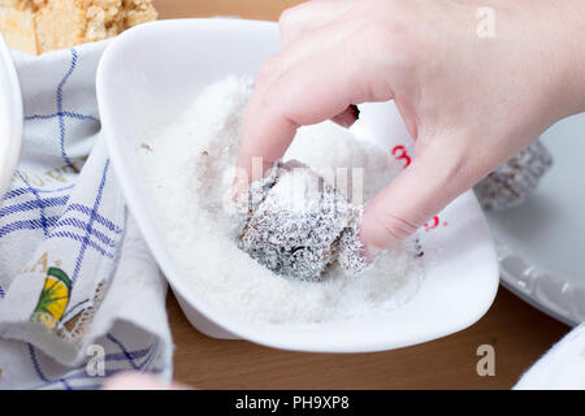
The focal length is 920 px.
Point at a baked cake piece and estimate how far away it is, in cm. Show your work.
Pixel: (300, 224)
Opposite edges: (248, 191), (364, 265)
Span in pixels = sqrt((364 - 248)^2 + (265 - 191)^2) = 138 px
Physical span: about 5.4 cm
Distance = focal length * physical span / span in pixels = 920 * 5.4 / 138 = 36.0 cm
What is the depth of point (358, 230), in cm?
35.7
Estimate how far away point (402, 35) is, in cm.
32.8
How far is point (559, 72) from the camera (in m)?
0.344
